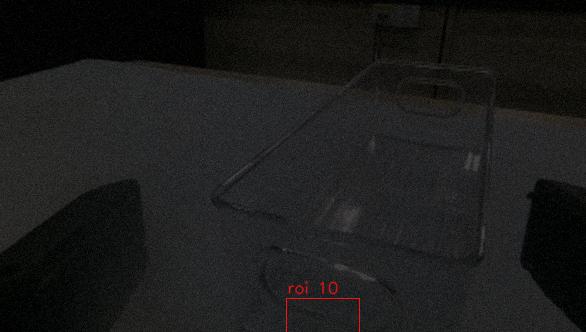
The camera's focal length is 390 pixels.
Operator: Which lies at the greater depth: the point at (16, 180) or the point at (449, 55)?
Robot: the point at (449, 55)
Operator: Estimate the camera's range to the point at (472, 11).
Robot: ~4.4 feet
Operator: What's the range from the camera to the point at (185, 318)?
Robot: ~0.6 feet
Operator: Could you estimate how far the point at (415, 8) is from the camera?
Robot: ~4.6 feet
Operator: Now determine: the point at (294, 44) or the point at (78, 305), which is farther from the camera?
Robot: the point at (294, 44)
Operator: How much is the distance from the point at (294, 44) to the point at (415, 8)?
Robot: ~1.7 feet
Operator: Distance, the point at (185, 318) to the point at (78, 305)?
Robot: ~0.5 feet
